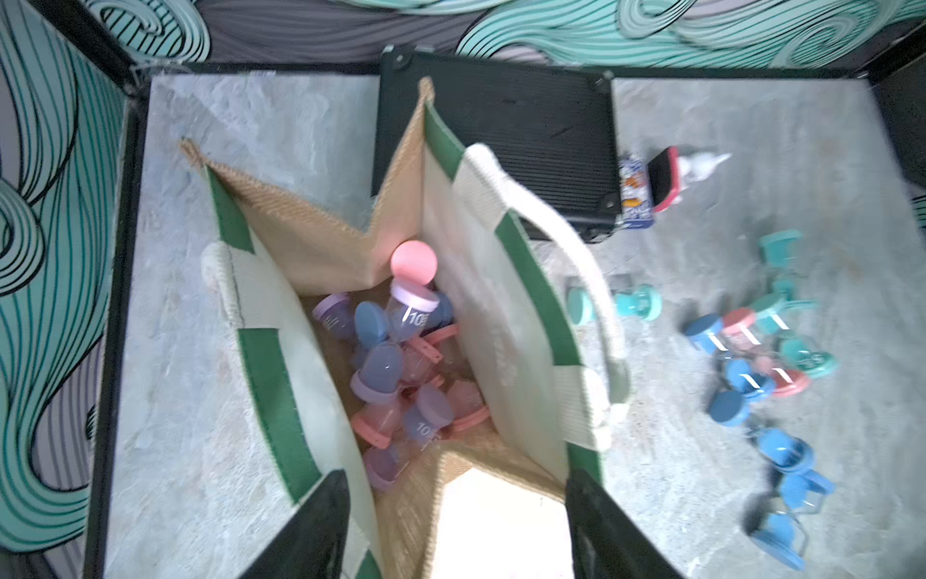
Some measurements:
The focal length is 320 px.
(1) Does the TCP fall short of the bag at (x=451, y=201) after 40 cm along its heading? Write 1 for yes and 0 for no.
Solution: 0
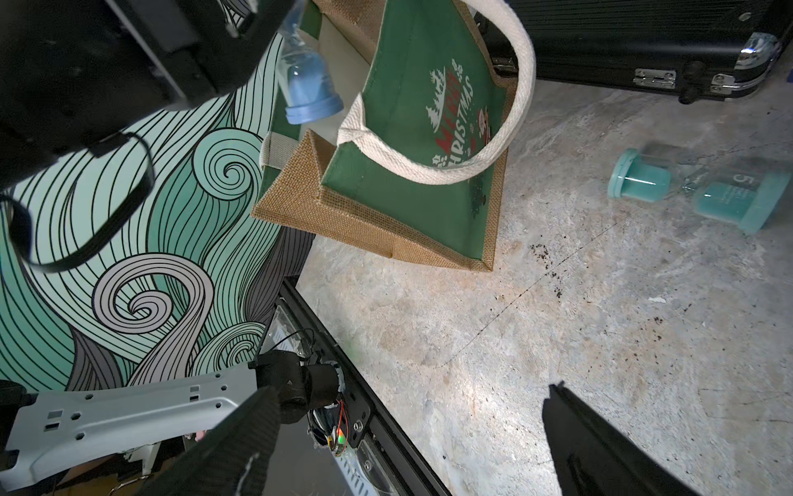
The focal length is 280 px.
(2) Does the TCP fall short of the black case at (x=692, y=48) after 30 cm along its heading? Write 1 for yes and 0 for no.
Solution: 0
